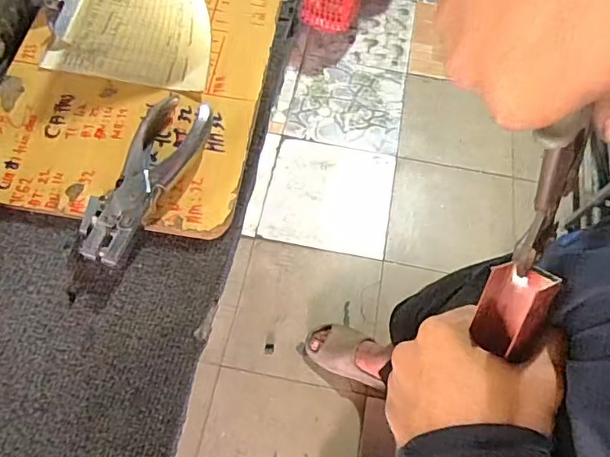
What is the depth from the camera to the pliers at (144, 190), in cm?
42.7
